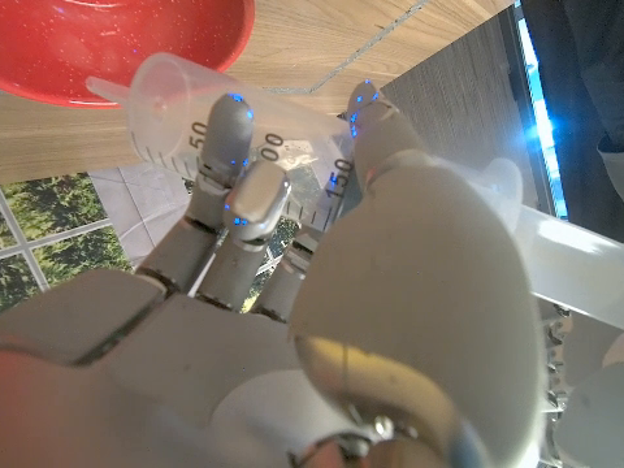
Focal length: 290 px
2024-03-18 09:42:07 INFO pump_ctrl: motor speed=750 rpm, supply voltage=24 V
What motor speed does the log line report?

750 rpm

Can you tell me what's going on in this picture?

A grey robotic hand is holding a large, clear plastic item with printed markings near a red speckled container on a wooden surface.

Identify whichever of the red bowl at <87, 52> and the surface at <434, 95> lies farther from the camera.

The surface at <434, 95>.

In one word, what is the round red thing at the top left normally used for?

Food

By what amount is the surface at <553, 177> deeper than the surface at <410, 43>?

98.2 cm.

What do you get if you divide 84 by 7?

It's 12.

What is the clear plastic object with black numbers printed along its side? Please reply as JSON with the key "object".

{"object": "syringe"}

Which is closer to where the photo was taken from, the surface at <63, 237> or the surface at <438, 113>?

The surface at <63, 237>.

